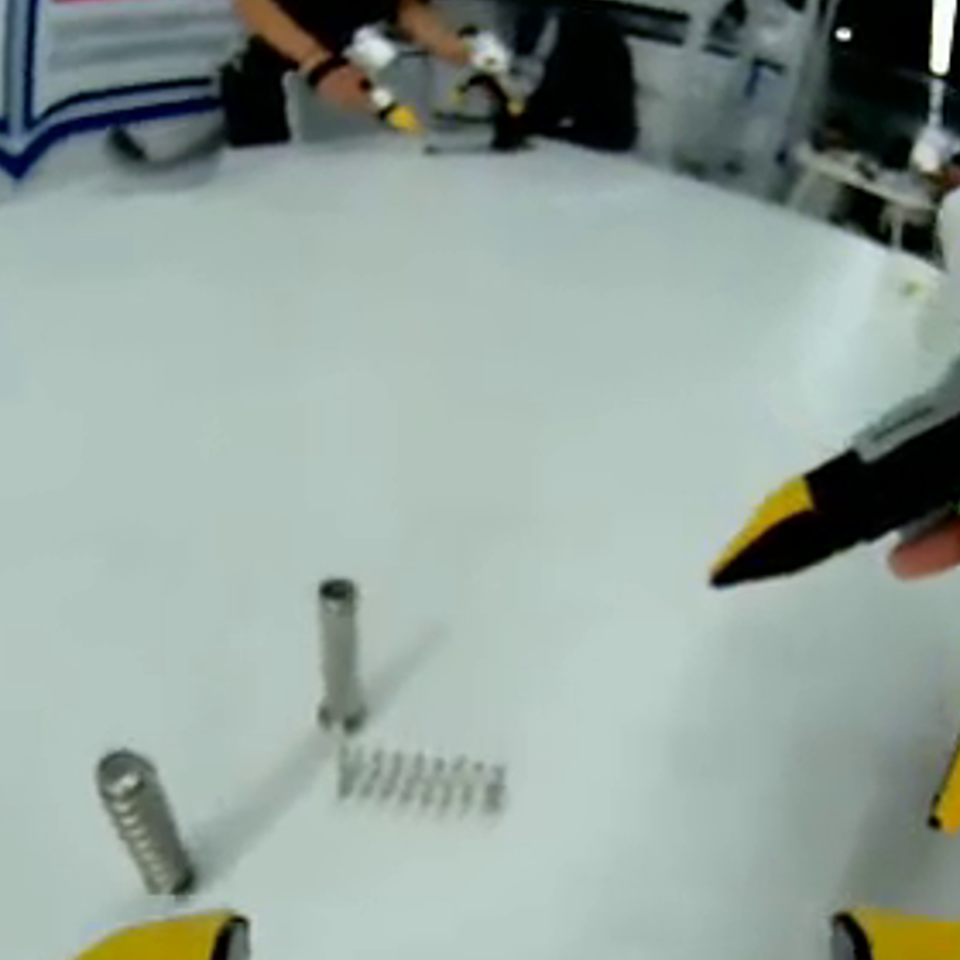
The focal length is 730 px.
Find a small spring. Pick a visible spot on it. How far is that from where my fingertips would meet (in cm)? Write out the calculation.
Where the fingertips would meet: pixel (550, 922), depth ≈ 11.6 cm
Small spring: pixel (444, 786), depth ≈ 21.9 cm
Forward = object depth − fingertip depth = 21.9 − 11.6 = 10.3 cm
Right of the fingertips ≈ -3.0 cm
Down from the fingertips ≈ 0.5 cm
Distance = √(forward² + right² + down²) = √(10.3² + (-3.0)² + 0.5²) = 10.7 cm
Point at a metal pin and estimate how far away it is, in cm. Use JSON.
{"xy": [132, 797], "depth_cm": 14.3}
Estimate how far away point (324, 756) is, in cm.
22.0
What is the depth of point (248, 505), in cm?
30.5
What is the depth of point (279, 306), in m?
0.478
